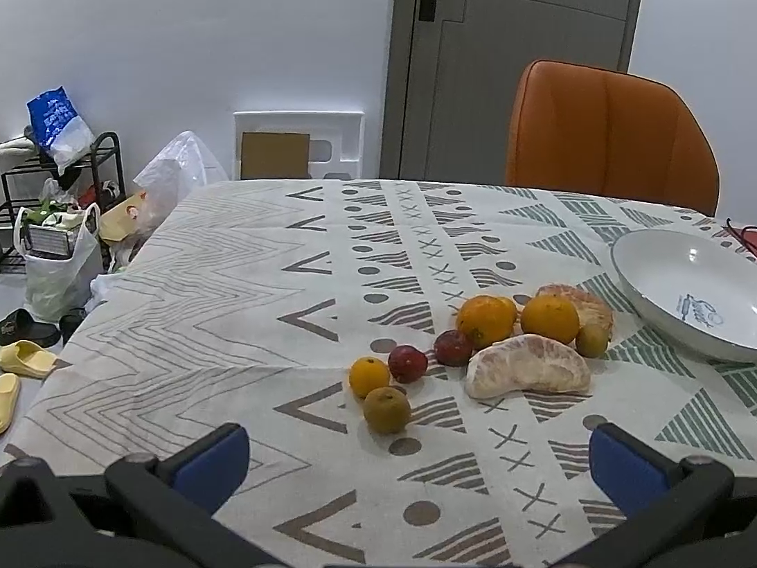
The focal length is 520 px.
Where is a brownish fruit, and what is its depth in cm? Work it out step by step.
Position in the image: (386, 410)
Edge pixels: (378, 389), (395, 432)
Size in the image = √((395 - 378)² + (432 - 389)²) = 46 px
Actual size ≈ 2.7 cm
Depth = focal length · actual size / size in the image = 520 · 2.7 / 46 = 30.5 cm
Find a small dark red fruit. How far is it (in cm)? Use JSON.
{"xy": [406, 360], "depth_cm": 32.5}
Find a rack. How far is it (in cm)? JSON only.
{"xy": [106, 147], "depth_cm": 157.3}
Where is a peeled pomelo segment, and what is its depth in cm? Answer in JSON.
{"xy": [529, 360], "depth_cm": 34.0}
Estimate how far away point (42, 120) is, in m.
1.32
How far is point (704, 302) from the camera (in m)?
0.45
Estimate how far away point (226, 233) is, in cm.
47.8
